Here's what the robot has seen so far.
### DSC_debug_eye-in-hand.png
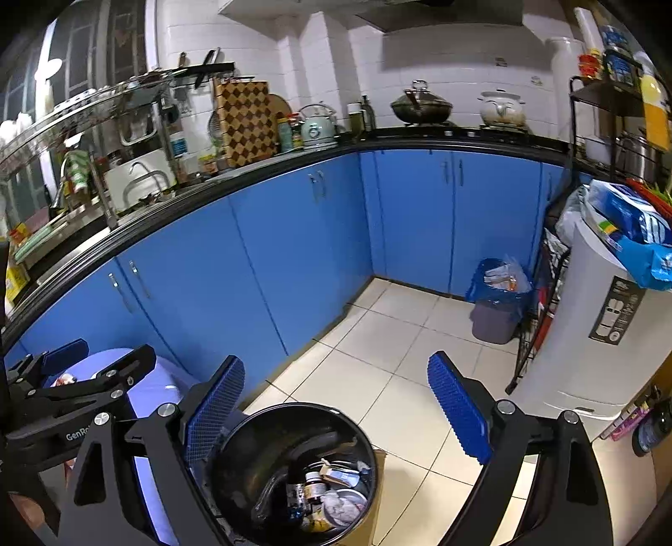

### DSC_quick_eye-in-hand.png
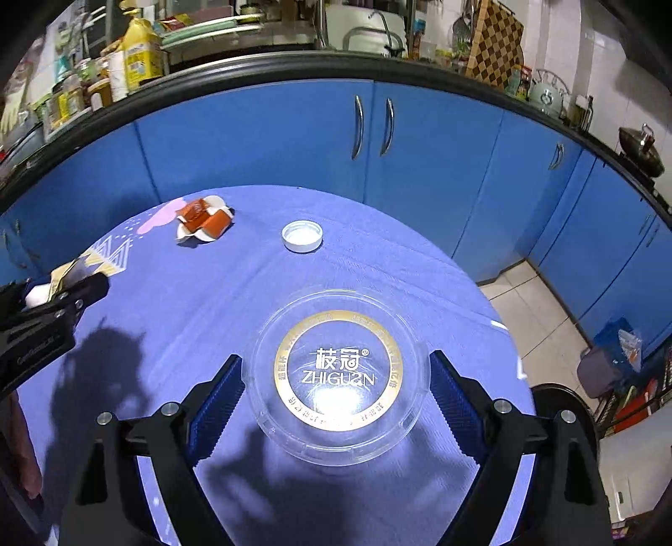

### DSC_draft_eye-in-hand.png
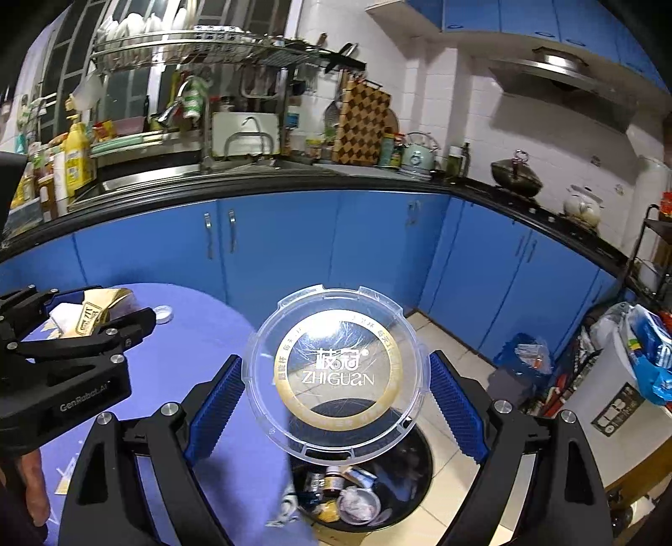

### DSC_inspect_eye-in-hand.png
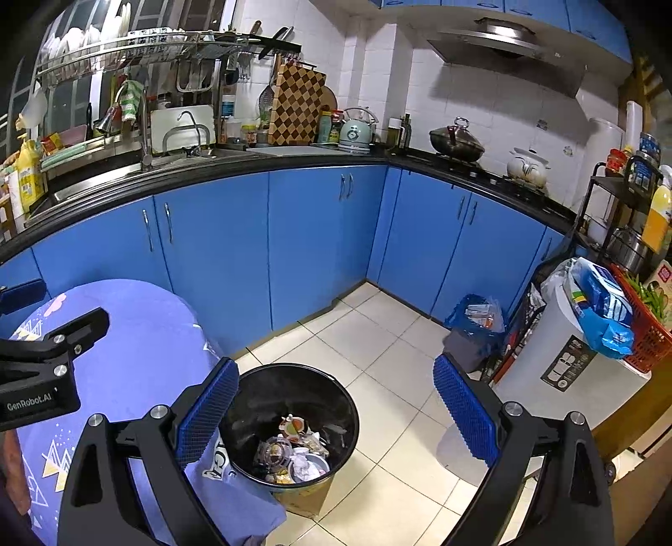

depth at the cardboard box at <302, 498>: 15.2 inches
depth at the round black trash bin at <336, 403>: 16.1 inches
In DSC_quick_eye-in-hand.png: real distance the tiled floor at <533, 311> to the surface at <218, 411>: 50.3 inches
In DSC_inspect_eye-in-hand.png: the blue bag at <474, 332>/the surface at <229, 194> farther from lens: The blue bag at <474, 332>
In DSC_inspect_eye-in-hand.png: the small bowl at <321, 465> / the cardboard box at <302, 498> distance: 3.5 inches
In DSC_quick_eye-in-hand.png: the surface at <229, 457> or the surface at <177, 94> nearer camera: The surface at <229, 457>
